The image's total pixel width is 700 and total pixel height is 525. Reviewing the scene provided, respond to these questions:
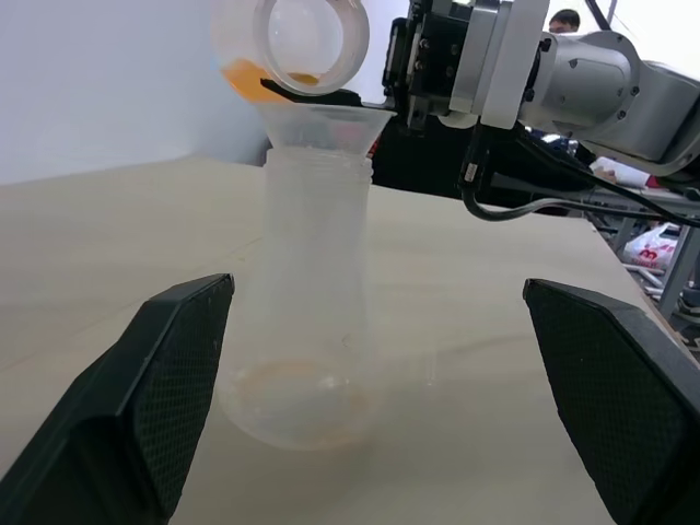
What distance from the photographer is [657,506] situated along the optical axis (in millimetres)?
60

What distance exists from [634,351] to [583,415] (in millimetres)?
18

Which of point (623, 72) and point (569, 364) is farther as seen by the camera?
point (623, 72)

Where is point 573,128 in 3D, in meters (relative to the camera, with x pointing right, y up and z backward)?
(0.134, 0.081, -0.255)

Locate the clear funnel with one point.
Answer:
(325,126)

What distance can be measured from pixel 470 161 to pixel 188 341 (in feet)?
0.64

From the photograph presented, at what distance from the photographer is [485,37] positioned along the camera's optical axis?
0.653ft

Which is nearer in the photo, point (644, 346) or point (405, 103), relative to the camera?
point (644, 346)

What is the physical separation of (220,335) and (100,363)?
30 millimetres

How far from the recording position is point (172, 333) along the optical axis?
68mm

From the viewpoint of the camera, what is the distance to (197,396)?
7.6 cm

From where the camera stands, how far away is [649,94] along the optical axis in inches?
9.50

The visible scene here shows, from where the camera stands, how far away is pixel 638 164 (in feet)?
0.89

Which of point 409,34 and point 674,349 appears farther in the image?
point 409,34

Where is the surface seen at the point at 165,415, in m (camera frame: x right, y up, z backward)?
(-0.028, -0.023, -0.065)

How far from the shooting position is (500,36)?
197 millimetres

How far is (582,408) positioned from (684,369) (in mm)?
19

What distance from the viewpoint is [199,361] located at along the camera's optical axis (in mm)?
78

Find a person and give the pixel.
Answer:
(564,21)
